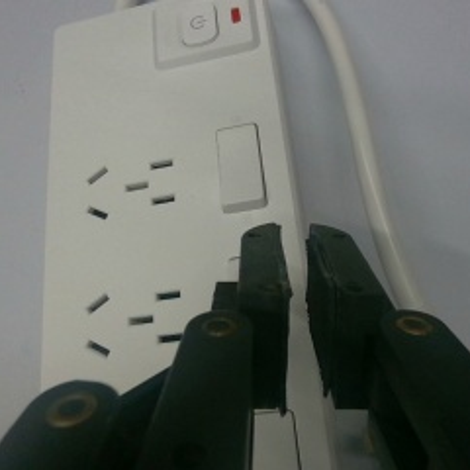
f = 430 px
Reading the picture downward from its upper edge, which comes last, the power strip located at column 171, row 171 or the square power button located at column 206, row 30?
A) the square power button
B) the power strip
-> B
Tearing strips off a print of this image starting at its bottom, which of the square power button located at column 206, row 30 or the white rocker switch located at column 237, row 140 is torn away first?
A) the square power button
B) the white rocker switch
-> B
